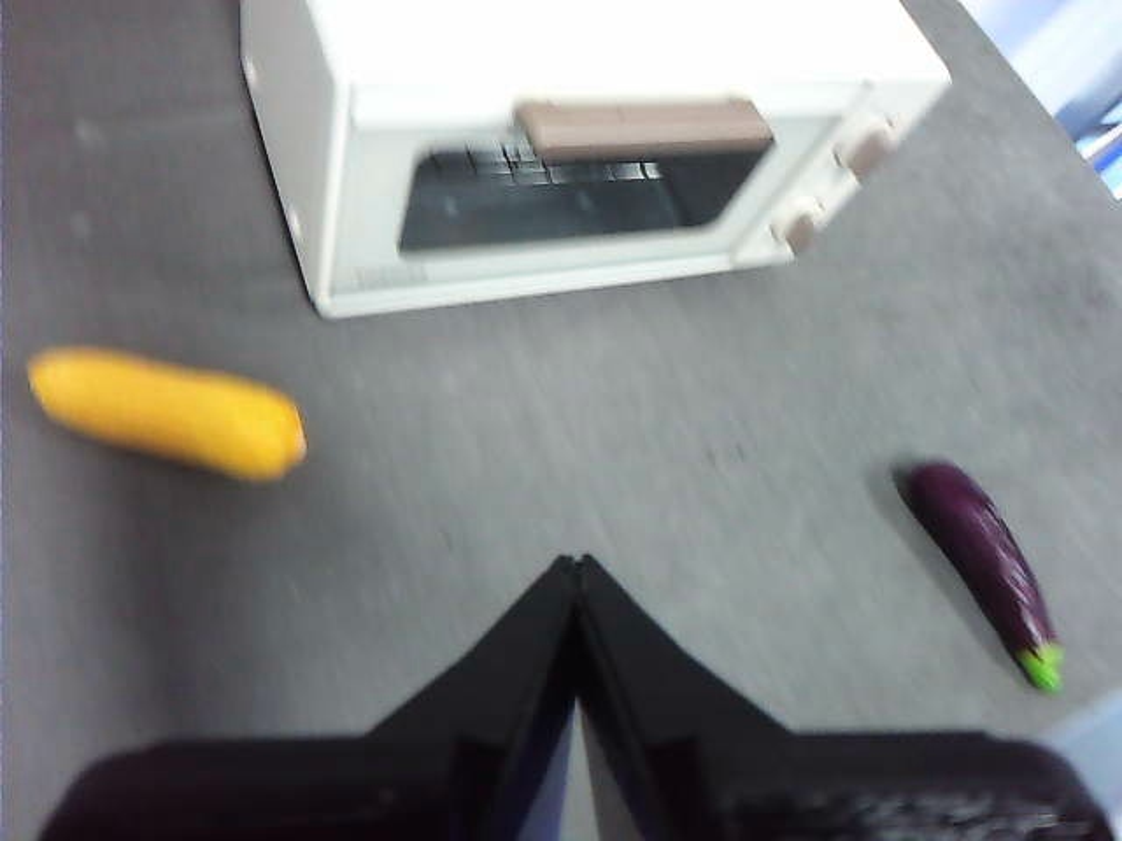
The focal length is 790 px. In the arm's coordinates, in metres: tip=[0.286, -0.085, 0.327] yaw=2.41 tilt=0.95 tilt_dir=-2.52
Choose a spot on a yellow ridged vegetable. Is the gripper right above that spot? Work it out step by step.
Yellow ridged vegetable: at (220, 421)
Where the gripper would land: (385, 822)
Offset right in the picture ≈ -0.109 m
Offset up in the picture ≈ 0.175 m
Picture right, in the arm's axes = (cos(yaw), sin(yaw)) = (cos(2.41), sin(2.41)) = (-0.744, 0.668)
Picture up, in the arm's axes = (-sin(yaw), cos(yaw)) = (-0.668, -0.744)
Move = offset right · picture right + offset up · picture up = -0.109 · (-0.744, 0.668) + 0.175 · (-0.668, -0.744) = (-0.036, -0.203) m
Goal = tip + move = (0.286, -0.085) + (-0.036, -0.203) = (0.250, -0.288) m
Length of the move = √((-0.036)² + (-0.203)²) = 0.206 m
Lined up (within 0.02 m)? 0.206 ≥ 0.02, so no
